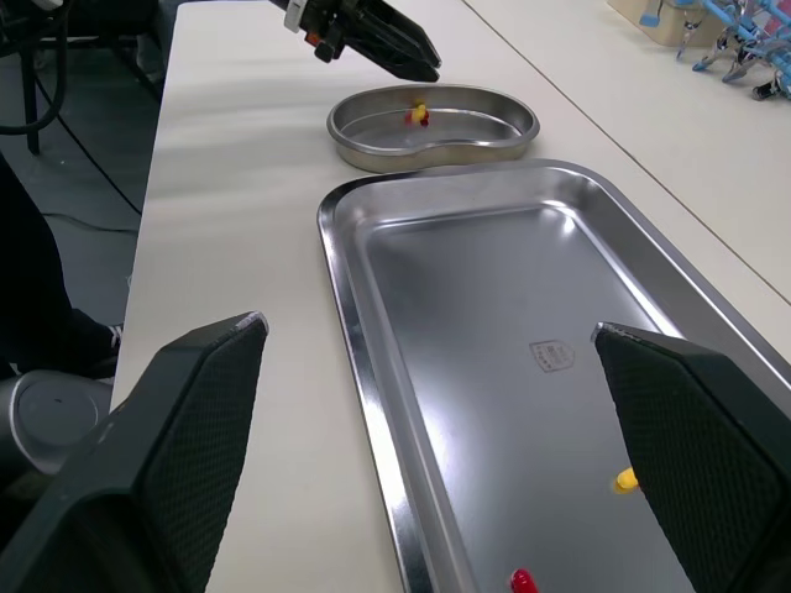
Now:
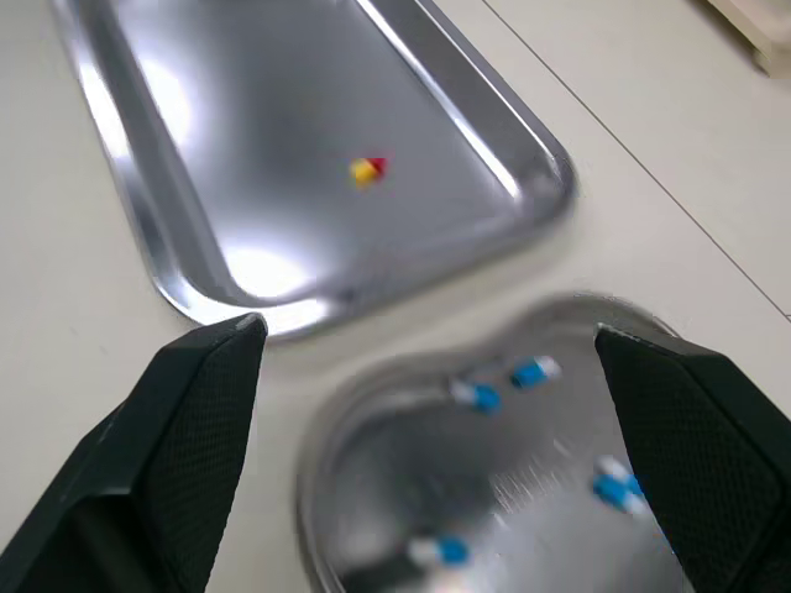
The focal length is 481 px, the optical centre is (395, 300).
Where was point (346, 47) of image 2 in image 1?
[591, 302]
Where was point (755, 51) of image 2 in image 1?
out of view
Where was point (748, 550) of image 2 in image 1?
on the gripper
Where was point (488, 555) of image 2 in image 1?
out of view
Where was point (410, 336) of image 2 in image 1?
out of view
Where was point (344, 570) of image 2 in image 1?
out of view
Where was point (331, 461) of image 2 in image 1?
out of view
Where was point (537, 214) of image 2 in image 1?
out of view
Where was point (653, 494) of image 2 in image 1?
on the gripper
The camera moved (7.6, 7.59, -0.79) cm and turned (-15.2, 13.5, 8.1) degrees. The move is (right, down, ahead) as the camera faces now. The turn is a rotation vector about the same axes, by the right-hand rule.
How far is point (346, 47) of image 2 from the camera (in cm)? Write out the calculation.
Same point in image 1: (591, 302)
Lens distortion: small
Without the rotation = (591, 302) rotated by (15.2, -13.5, -8.1) degrees = (463, 156)
Disparity in x = 463 - 346 = 117 px
Pixels from centre = 463 - 395 = 68 px
Depth = (focal length * move right - pixels from centre * move ahead) / disparity = (481 * 7.6 - 68 * (-0.79)) / 117 = (3655.6 - (-53.72)) / 117 = 3709.32 / 117 = 31.7 cm
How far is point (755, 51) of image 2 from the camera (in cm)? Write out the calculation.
Same point in image 1: out of view, so can't triangulate
Depth by eye ~ 37.8 cm
